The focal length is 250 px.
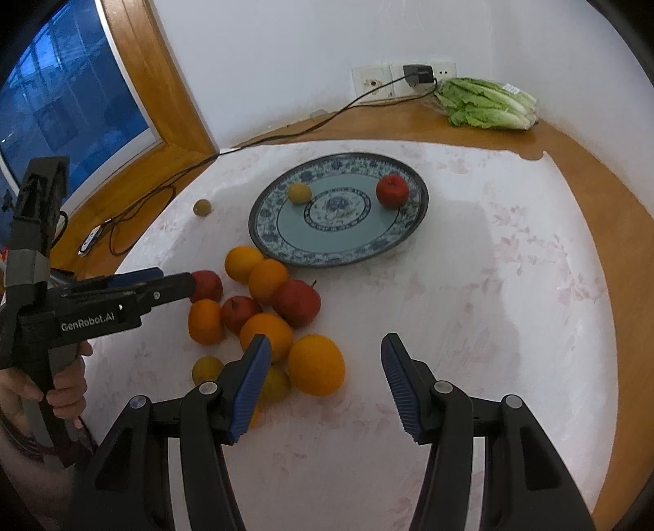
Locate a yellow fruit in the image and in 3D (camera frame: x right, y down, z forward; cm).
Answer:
(299, 193), at (-2.8, -8.4, 24.9)

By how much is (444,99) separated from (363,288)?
40.5 cm

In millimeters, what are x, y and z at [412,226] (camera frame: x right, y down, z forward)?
(68, -38, 189)

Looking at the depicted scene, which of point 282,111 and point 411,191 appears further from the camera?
point 282,111

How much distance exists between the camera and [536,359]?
118 mm

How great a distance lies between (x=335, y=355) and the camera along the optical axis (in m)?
0.14

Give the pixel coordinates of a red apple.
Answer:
(393, 191)

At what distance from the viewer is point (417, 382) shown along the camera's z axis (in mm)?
80

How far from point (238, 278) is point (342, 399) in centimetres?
12.6

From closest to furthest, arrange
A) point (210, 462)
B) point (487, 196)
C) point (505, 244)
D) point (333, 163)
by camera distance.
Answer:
point (210, 462) → point (505, 244) → point (487, 196) → point (333, 163)

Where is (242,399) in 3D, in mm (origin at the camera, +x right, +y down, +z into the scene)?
(-30, 43, 77)

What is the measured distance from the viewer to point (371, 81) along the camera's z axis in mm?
419

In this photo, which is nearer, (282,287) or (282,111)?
(282,287)

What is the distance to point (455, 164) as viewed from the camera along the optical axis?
0.26m

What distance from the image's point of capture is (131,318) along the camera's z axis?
0.338 ft

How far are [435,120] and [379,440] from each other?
1.548 ft

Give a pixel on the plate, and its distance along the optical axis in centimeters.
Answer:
(286, 249), 21.8 centimeters

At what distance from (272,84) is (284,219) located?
369 millimetres

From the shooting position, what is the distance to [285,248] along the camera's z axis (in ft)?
0.72

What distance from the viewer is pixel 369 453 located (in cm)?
11.9
